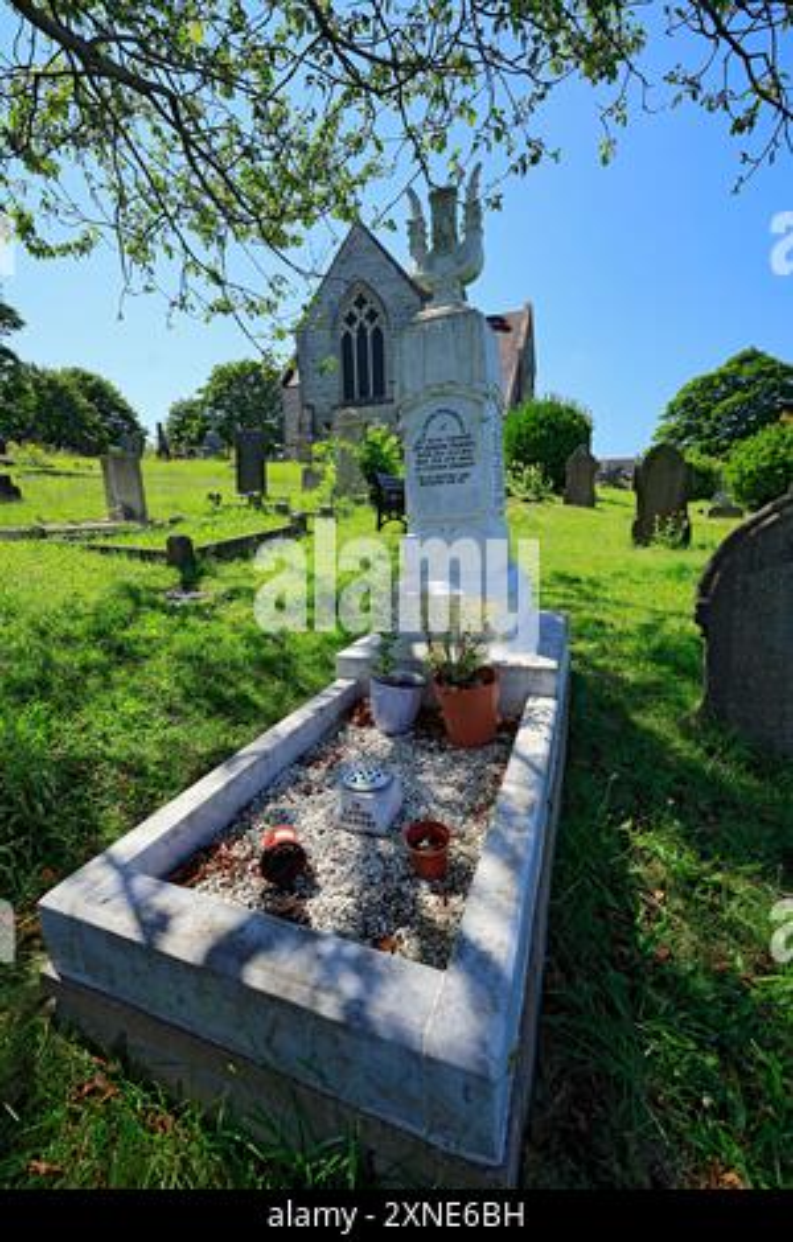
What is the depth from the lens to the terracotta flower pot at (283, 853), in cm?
203.9
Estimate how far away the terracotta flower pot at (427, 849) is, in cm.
212.3
